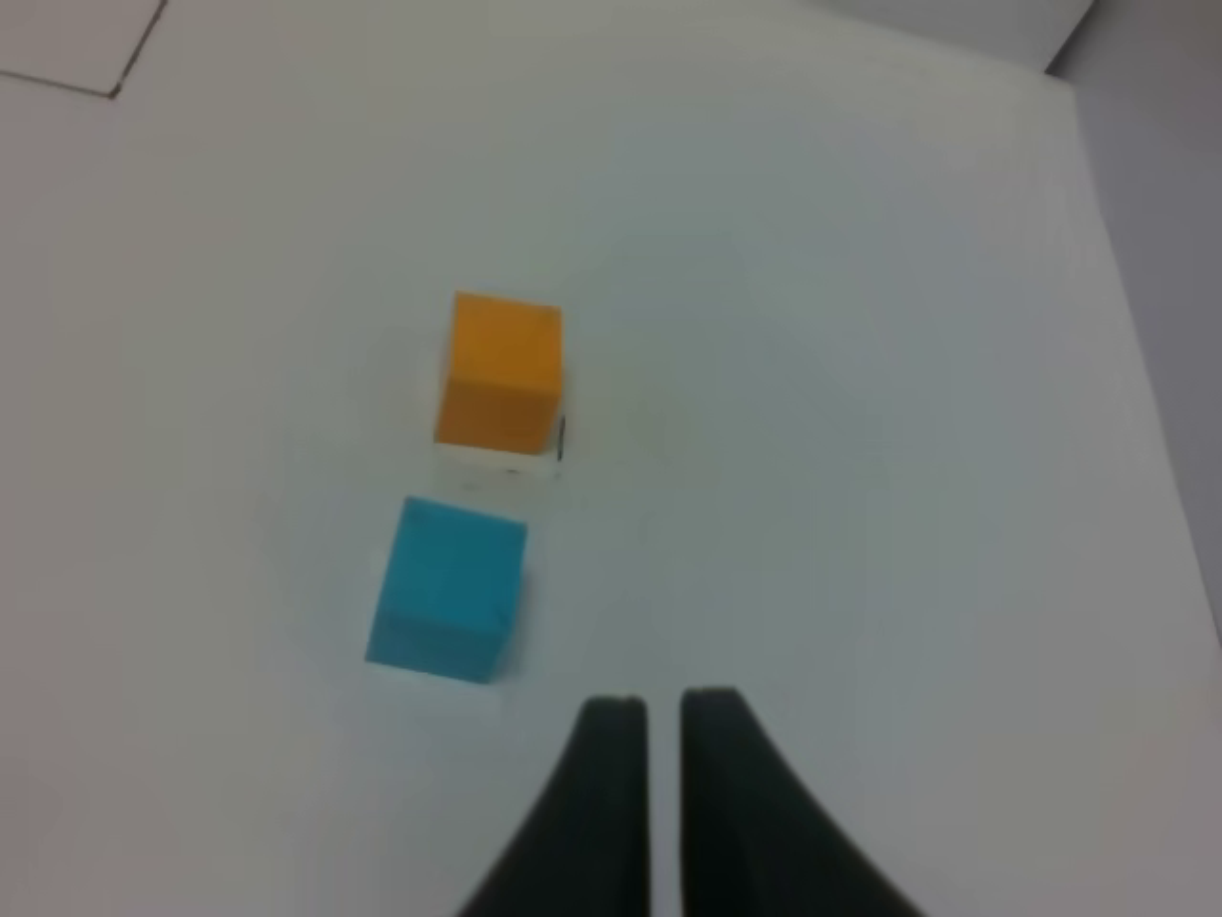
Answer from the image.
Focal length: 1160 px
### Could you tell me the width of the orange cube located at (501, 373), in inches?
Roughly 1.6 in.

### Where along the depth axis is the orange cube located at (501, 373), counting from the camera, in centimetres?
That's 40.6 cm.

